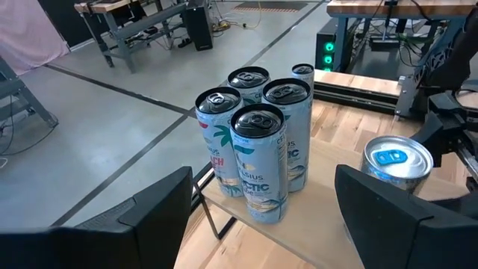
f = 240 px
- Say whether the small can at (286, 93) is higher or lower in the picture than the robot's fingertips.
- higher
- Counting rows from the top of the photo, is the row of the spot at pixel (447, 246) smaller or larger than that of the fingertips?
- larger
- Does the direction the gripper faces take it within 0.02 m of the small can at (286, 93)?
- no
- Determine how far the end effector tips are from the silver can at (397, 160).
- about 0.159 m
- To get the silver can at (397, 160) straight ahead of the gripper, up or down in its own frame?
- down
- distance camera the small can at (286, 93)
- about 0.262 m
